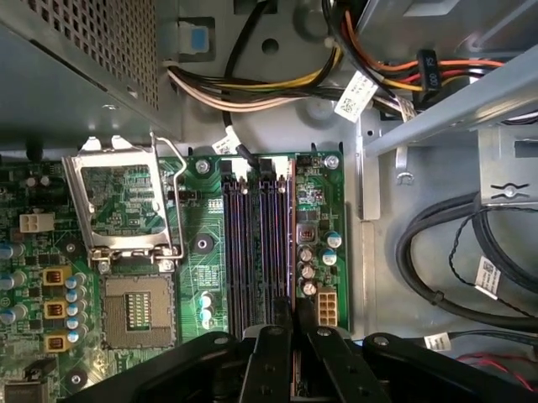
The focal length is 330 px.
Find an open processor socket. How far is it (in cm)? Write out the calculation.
Position in the image: (135, 311)
Edge pixels: (137, 276), (139, 347)
Apparent span = sqrt((139 - 137)^2 + (347 - 276)^2) = 71 px
Real span: about 4.1 cm
Distance = focal length * real span / apparent span = 330 * 4.1 / 71 = 19.1 cm
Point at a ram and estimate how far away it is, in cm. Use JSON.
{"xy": [292, 278], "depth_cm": 17.5}
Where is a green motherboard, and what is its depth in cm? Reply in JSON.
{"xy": [202, 278], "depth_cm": 18.8}
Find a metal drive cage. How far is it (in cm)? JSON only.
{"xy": [437, 117], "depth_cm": 10.7}
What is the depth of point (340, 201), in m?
0.188
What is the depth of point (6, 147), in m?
0.187
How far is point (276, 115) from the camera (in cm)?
19.7
